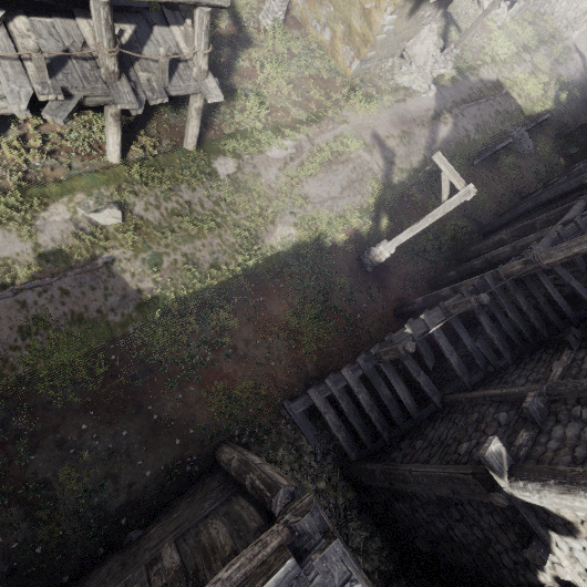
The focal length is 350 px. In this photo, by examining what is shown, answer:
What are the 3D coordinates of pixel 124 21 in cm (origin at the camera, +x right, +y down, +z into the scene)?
(-467, -754, 948)

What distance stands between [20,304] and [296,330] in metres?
7.28

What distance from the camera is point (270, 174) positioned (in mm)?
12961

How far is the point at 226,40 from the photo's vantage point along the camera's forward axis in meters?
14.9

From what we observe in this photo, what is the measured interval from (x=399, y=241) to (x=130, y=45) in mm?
9761

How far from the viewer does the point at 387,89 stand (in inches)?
701

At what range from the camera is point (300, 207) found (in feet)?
42.6

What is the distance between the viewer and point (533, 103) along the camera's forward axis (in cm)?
2289

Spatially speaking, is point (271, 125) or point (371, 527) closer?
point (371, 527)

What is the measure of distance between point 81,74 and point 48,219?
371cm

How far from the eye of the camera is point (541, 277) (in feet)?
31.0

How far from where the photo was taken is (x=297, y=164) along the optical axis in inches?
537

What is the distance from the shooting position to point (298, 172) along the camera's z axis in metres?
13.6

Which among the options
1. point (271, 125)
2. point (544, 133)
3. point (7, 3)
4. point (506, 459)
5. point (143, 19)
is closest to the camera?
point (506, 459)

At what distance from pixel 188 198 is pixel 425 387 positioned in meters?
9.06

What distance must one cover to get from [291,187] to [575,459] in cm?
1093

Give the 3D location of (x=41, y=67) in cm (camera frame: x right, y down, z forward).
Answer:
(-548, -493, 747)

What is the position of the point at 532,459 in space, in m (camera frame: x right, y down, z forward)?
(4.13, 2.85, 6.29)

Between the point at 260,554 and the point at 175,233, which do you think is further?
the point at 175,233

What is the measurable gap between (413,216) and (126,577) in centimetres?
1485

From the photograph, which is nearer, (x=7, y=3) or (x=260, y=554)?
(x=260, y=554)

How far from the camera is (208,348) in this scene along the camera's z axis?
10.0 metres

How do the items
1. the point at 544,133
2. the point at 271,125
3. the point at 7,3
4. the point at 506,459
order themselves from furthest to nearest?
the point at 544,133, the point at 271,125, the point at 7,3, the point at 506,459
